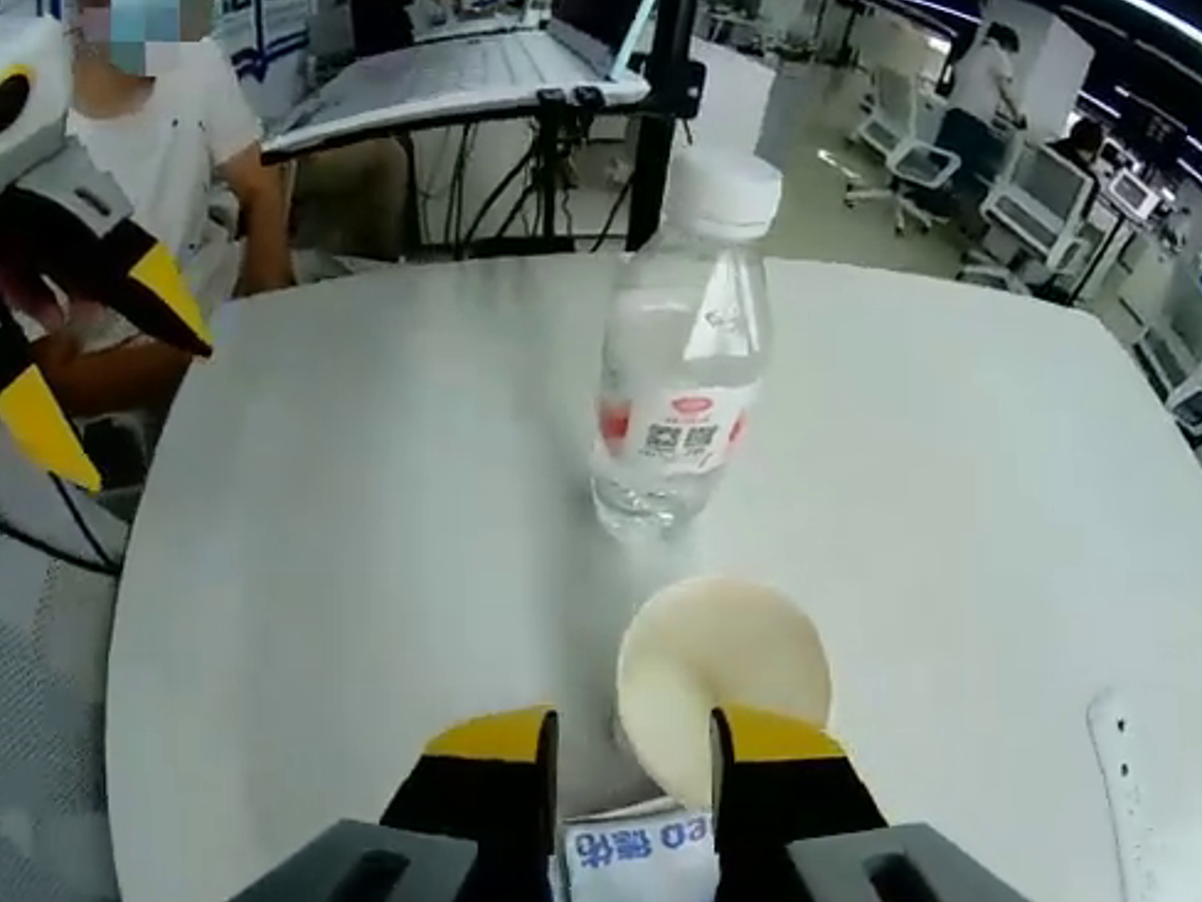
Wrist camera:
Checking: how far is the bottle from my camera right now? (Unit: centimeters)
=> Approximately 15.3 cm
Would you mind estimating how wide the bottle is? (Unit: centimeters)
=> Approximately 5.4 cm
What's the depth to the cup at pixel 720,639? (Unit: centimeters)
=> Approximately 15.6 cm
